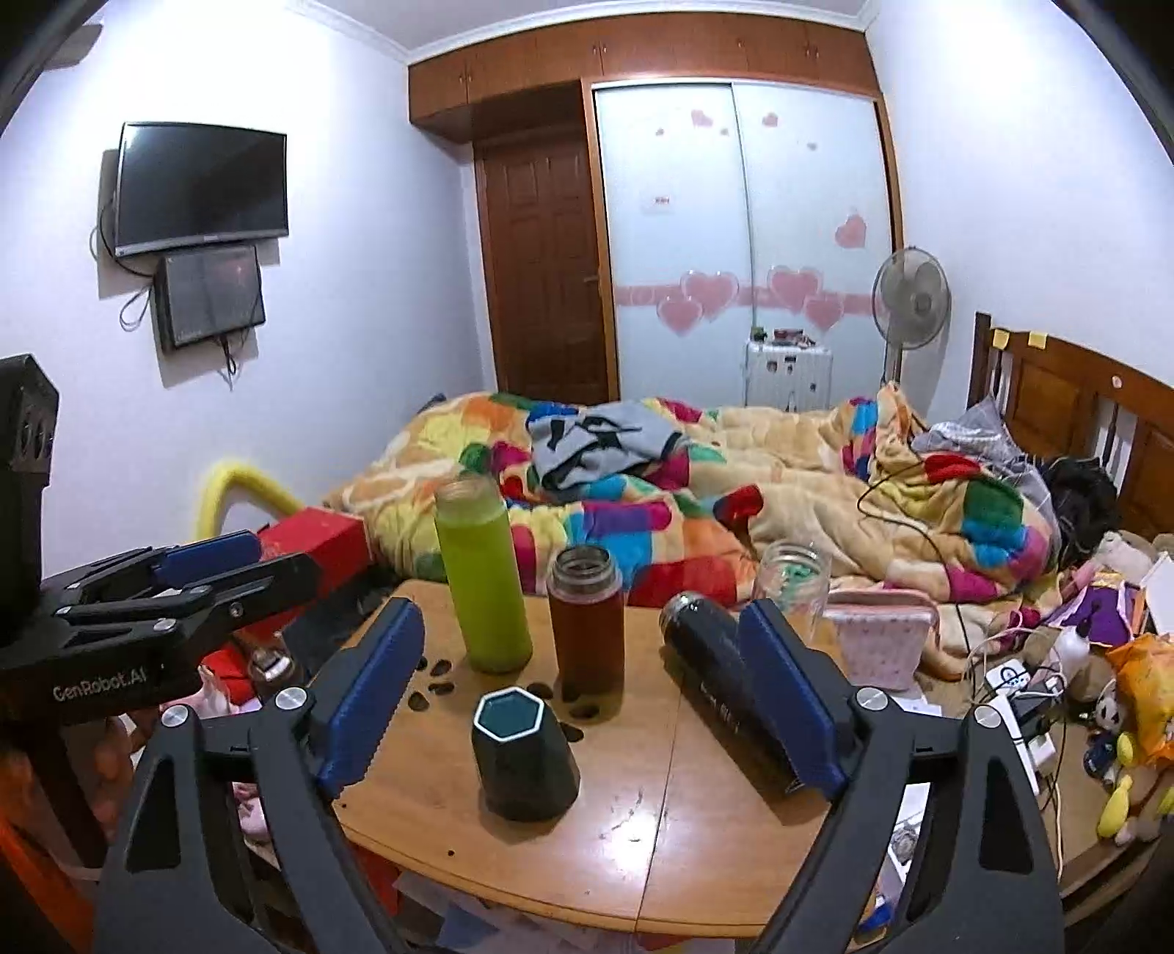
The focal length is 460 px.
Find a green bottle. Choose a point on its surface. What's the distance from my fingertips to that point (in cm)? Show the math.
Where the fingertips would meet: pixel (581, 612), depth ≈ 12.9 cm
Green bottle: pixel (470, 508), depth ≈ 34.7 cm
Forward = object depth - fingertip depth = 34.7 - 12.9 = 21.8 cm
Right of the fingertips ≈ -8.4 cm
Down from the fingertips ≈ -2.0 cm
Total distance = sqrt(forward^2 + right^2 + down^2) = sqrt(21.8^2 + (-8.4)^2 + (-2.0)^2) = 23.4 cm
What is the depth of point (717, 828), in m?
0.240
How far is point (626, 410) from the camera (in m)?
1.104
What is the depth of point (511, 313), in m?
2.880
